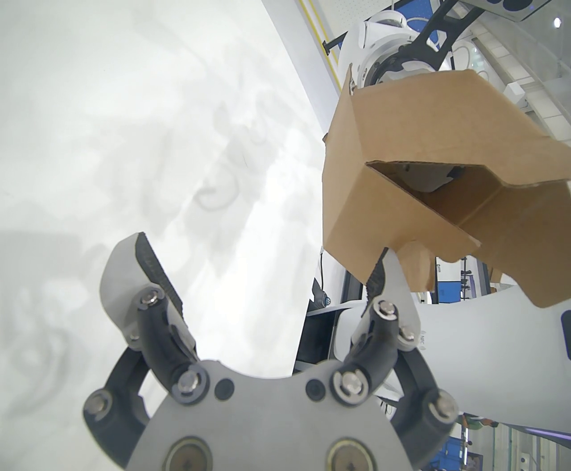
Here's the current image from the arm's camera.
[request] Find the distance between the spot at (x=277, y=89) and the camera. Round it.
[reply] about 44cm
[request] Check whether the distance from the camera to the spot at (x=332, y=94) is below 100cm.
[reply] no
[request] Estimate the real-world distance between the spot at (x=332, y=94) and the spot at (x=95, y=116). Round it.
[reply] about 277cm
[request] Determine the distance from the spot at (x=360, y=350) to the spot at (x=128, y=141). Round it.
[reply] about 26cm
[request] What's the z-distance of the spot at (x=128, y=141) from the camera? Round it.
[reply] about 21cm
